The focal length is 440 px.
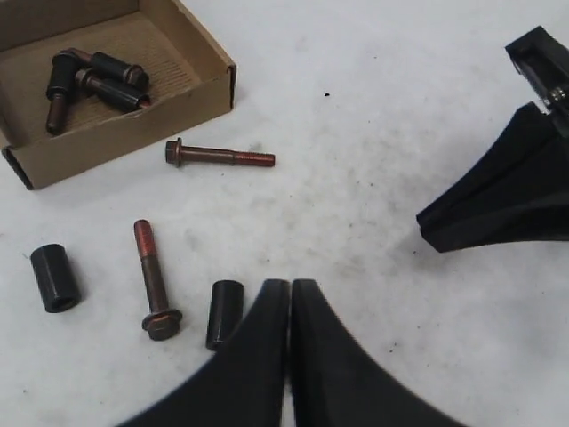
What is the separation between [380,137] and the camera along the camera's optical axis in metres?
0.34

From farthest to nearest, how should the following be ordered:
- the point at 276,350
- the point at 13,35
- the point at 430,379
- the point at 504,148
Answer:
the point at 13,35, the point at 430,379, the point at 504,148, the point at 276,350

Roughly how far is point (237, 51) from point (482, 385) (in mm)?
308

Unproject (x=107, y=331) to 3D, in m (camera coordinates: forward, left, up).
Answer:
(0.236, 0.095, -0.073)

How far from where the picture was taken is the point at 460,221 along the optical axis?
7.97 inches

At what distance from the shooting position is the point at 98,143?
281mm

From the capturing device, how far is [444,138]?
0.35 metres

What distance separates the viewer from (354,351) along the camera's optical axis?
0.08 metres

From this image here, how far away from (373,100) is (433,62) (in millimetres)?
84

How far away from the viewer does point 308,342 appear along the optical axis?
8.4 cm

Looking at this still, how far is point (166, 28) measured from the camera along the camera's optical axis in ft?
1.22

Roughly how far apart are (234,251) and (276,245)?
0.03 m

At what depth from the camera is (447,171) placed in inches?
12.86

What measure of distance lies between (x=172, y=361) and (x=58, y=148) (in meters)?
0.14

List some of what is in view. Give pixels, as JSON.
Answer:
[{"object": "cardboard box", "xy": [132, 112]}]

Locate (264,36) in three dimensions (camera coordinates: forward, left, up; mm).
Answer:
(401, 19, 144)

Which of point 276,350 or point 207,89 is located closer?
point 276,350

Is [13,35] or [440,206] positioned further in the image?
[13,35]
